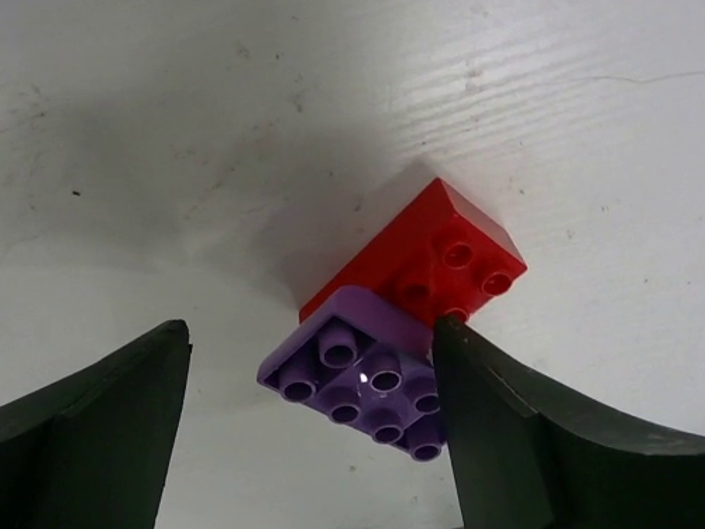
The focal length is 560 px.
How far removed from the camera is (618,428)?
0.07 m

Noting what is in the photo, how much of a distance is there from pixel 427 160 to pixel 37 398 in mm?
110

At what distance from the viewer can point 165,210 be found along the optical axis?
0.15 metres

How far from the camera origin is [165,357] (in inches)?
4.93

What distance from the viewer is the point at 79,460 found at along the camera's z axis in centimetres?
8.3

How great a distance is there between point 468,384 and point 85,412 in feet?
0.23

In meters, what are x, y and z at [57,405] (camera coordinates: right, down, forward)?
(-0.047, 0.022, 0.086)

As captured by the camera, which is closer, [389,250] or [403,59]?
[403,59]

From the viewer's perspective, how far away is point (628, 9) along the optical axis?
0.14 m

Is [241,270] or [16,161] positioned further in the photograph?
[241,270]

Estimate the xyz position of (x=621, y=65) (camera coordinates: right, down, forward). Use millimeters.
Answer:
(69, -51, 144)

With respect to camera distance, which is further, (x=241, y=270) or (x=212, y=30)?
(x=241, y=270)

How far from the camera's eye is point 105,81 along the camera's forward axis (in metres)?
0.13

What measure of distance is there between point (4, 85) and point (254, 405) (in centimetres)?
13.5

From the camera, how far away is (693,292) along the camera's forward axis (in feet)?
0.66

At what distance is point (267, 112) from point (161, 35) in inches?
1.18

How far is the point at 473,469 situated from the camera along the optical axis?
11.0cm

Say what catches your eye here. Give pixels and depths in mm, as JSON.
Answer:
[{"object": "red brick", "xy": [433, 260], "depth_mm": 147}, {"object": "purple brick", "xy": [363, 373], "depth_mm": 149}]
